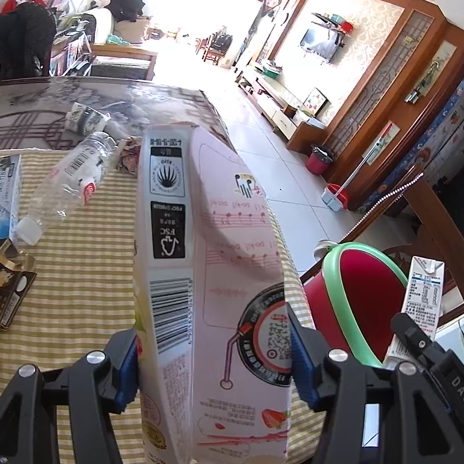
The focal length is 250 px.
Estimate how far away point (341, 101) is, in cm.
213.4
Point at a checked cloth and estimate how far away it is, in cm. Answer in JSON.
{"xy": [89, 274], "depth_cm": 24.3}
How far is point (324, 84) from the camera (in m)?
2.314
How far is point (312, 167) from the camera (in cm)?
229.2
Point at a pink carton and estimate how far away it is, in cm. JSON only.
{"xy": [219, 274], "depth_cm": 8.7}
